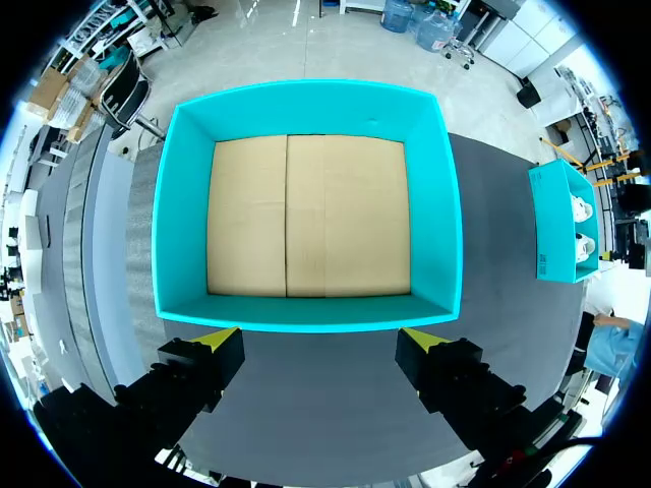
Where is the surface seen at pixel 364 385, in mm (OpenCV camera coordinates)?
(80, 261, 345)

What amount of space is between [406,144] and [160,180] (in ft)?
1.30

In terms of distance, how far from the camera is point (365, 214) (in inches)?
13.57

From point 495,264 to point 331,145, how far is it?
416 millimetres

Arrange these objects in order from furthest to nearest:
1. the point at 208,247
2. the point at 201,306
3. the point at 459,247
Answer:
1. the point at 208,247
2. the point at 201,306
3. the point at 459,247

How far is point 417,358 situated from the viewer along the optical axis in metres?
0.08

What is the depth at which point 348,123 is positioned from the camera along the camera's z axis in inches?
12.01

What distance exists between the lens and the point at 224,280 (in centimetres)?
33.9

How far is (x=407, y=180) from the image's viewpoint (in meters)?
0.35

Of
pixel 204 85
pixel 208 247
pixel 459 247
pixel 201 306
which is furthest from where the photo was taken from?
pixel 204 85

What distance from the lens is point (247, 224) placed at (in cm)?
33.9

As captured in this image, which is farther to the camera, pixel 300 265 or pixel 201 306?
pixel 300 265

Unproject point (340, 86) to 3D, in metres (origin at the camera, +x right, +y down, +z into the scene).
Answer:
(0.022, -0.208, 0.217)

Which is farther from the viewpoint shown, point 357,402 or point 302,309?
point 357,402

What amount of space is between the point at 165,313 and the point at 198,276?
113 mm

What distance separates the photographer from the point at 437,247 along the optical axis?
25.7 cm

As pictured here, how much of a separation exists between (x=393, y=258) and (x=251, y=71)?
50.99 inches

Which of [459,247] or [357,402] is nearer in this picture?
[459,247]

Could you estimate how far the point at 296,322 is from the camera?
0.21m

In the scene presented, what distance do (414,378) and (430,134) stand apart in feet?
0.96

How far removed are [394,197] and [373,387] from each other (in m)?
0.36

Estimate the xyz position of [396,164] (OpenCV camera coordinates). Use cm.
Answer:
(13.0, -15.1, 34.6)

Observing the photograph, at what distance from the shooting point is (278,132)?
332 millimetres
